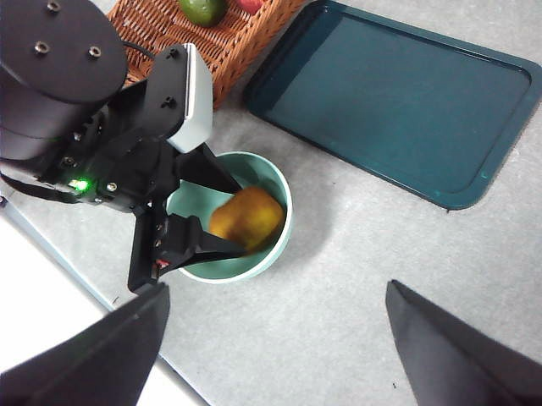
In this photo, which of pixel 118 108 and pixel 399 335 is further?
pixel 118 108

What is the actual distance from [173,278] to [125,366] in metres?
0.297

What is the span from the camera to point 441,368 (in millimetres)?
88

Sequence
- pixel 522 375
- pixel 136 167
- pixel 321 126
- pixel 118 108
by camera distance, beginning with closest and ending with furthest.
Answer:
1. pixel 522 375
2. pixel 118 108
3. pixel 136 167
4. pixel 321 126

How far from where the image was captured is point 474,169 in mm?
336

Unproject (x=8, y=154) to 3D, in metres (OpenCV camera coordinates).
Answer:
(-0.134, -0.024, 0.191)

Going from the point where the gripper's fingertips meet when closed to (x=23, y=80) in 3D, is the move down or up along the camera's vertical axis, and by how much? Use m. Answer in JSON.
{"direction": "up", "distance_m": 0.077}

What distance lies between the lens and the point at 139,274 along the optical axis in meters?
0.248

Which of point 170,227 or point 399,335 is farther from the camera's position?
point 170,227

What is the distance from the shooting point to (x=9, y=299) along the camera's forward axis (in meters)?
0.423

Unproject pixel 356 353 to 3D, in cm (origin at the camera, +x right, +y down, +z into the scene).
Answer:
(6.4, 12.4, 31.3)

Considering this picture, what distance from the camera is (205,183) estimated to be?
0.333 meters

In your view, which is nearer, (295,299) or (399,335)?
(399,335)

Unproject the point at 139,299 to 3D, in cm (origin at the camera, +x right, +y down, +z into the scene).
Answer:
(-3.9, 2.8, 10.8)

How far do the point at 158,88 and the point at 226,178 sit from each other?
5.02 inches

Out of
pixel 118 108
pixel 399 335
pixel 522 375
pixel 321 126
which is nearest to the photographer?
pixel 522 375

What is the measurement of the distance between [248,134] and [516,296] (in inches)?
11.41

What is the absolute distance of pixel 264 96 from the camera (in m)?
0.429

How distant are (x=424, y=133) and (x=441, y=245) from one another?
108 mm

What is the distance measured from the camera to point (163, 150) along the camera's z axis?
0.898ft

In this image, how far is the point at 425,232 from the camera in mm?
333

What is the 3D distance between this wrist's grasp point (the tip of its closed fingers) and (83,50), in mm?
139

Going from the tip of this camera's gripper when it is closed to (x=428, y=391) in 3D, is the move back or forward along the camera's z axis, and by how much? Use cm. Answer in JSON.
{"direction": "back", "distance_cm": 2.8}

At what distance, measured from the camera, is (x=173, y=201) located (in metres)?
0.350

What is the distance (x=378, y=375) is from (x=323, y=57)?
0.324m

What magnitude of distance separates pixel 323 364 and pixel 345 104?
25.1 cm

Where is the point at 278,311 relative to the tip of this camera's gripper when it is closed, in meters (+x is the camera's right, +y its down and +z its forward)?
(-0.001, 0.069, 0.218)
